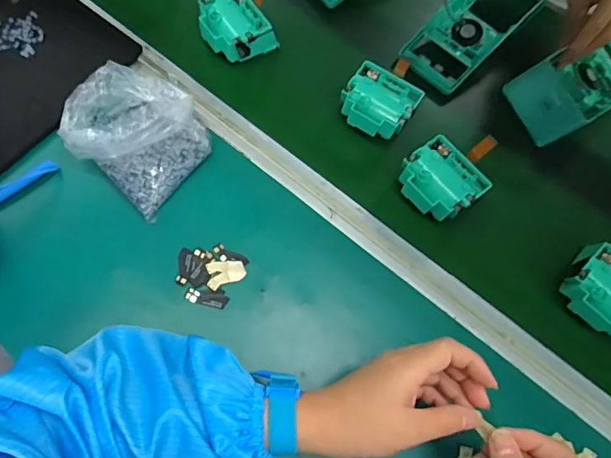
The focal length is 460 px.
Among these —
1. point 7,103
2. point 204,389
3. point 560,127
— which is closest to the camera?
point 204,389

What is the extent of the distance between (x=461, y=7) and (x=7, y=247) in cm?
58.8

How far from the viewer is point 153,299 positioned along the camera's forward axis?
0.42 metres

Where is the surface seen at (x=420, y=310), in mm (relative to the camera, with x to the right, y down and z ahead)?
(108, 80, 466)

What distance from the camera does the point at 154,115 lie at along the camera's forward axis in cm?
42.5

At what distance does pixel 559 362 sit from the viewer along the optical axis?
47.6 centimetres

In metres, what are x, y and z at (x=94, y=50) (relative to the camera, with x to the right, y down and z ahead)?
(-0.242, -0.203, 0.508)

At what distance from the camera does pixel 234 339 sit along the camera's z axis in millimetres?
423

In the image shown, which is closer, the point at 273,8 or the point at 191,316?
the point at 191,316

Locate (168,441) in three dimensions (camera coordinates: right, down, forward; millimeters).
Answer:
(-96, 150, 306)

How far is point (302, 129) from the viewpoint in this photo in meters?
0.54

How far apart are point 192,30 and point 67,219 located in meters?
0.30

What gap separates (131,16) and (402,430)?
1.831 ft

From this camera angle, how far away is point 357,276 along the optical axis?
0.46 metres

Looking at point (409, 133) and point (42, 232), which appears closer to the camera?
point (42, 232)

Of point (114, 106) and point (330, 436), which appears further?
point (114, 106)

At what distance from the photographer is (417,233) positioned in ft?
1.64

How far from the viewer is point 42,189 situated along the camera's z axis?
443mm

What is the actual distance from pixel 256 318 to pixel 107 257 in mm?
157

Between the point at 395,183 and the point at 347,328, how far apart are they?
0.17 metres

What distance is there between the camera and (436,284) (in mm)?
478

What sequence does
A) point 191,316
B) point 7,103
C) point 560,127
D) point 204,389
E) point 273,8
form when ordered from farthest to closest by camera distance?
1. point 273,8
2. point 560,127
3. point 7,103
4. point 191,316
5. point 204,389

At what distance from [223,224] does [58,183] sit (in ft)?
0.59
